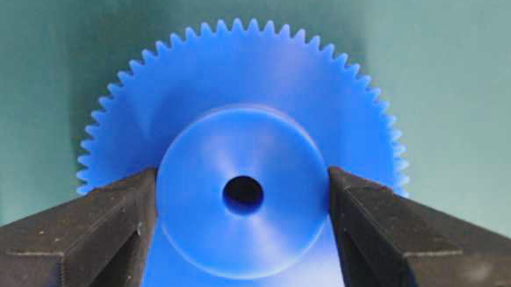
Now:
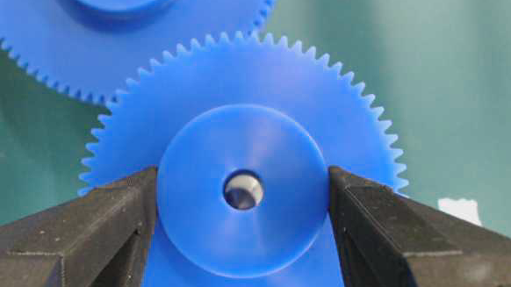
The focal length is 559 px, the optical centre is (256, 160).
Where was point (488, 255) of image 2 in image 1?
on the gripper
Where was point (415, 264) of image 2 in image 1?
on the gripper
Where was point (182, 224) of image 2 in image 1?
moved
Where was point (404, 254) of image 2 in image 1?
on the gripper
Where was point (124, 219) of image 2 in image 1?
on the gripper
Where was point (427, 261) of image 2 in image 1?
on the gripper
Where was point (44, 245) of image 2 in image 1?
on the gripper
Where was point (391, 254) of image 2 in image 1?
on the gripper
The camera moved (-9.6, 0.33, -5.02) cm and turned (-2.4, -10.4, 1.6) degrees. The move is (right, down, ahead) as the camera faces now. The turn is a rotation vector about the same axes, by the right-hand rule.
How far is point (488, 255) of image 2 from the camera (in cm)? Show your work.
In image 1: it moves with the camera, so can't triangulate
Depth by eye ≈ 9.4 cm
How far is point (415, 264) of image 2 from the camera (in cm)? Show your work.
In image 1: it moves with the camera, so can't triangulate
Depth by eye ≈ 9.4 cm
